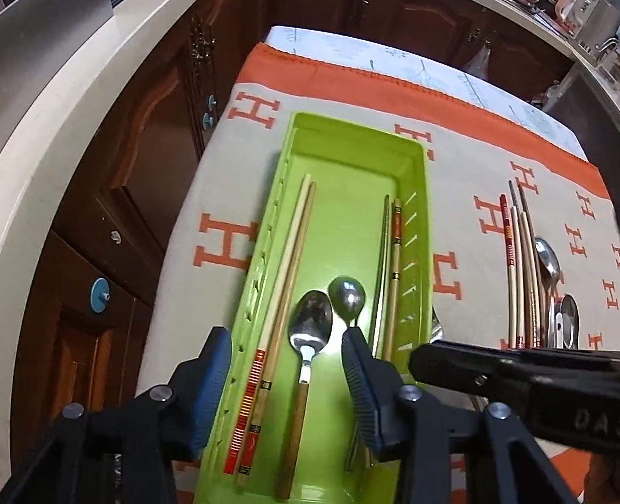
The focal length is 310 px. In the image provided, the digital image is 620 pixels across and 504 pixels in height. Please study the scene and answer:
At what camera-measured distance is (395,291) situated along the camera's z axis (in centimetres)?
22.8

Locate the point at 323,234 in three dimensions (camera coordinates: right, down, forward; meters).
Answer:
(0.011, -0.014, 0.244)

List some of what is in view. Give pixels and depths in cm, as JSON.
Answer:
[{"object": "decorated chopstick", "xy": [394, 281], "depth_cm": 23.2}, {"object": "H-patterned cloth", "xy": [225, 235], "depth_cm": 22.8}]

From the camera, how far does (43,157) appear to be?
134 millimetres

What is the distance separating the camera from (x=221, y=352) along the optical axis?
102mm

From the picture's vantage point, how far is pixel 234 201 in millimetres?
241

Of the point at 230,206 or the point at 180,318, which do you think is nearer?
the point at 180,318

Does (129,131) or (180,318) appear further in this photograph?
(129,131)

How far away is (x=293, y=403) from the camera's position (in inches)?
7.38

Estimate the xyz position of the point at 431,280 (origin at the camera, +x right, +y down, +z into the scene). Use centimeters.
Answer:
(8.0, 1.9, 19.1)

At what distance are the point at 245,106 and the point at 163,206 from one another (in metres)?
0.223

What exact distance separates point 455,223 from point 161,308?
10.50 inches

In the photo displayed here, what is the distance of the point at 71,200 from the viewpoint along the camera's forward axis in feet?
0.648

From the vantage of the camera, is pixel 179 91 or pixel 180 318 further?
pixel 179 91

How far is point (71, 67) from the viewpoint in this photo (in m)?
0.171

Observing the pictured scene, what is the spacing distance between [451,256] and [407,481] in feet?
0.785

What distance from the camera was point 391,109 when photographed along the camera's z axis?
0.328 metres

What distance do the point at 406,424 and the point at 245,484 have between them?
15.3cm
